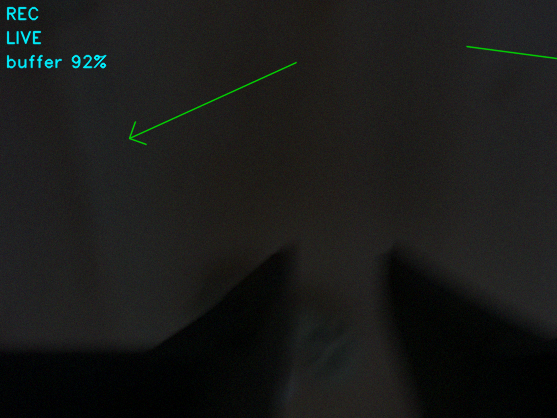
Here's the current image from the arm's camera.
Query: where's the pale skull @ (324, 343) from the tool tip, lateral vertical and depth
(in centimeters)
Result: left 0.5; down 4.8; forward 2.6
